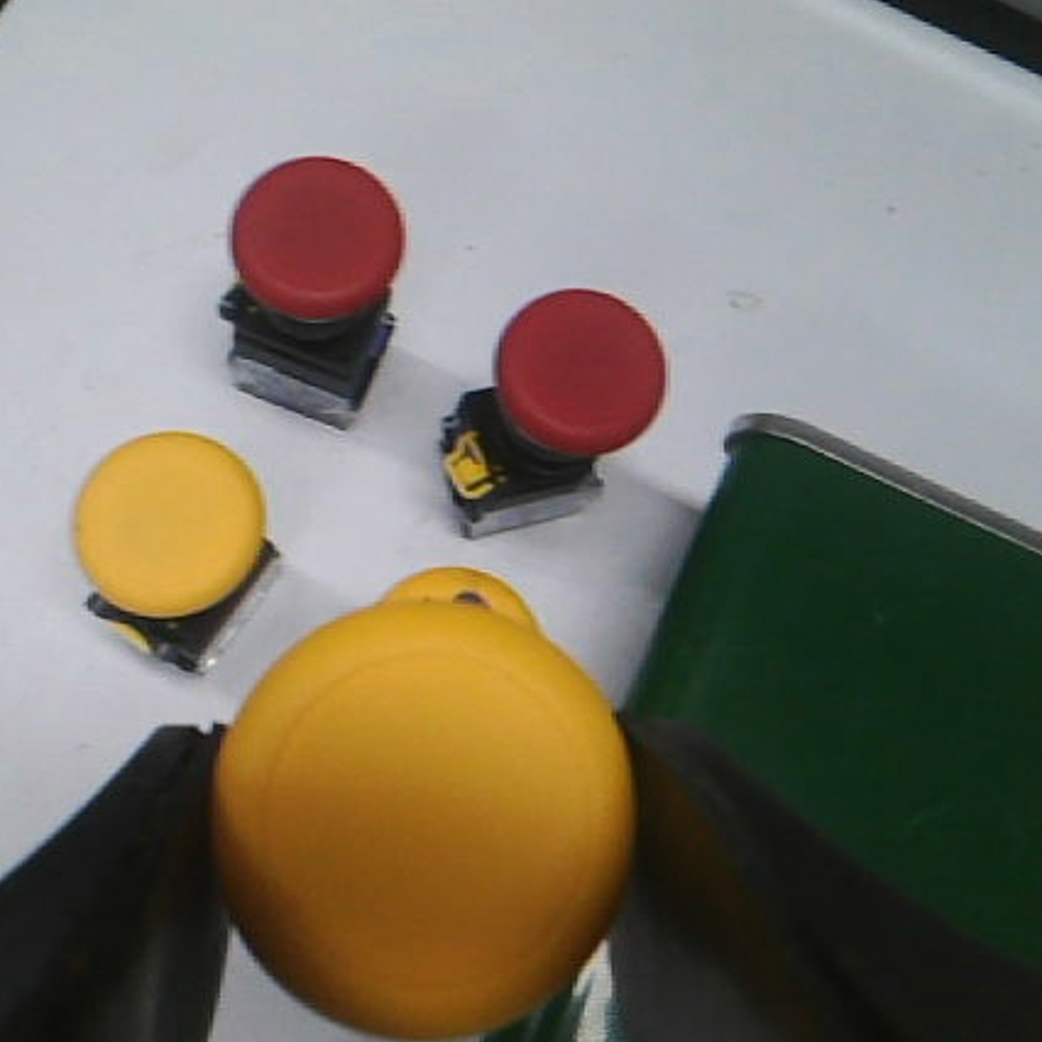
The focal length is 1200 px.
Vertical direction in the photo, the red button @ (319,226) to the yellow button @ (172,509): down.
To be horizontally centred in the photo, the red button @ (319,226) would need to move right.
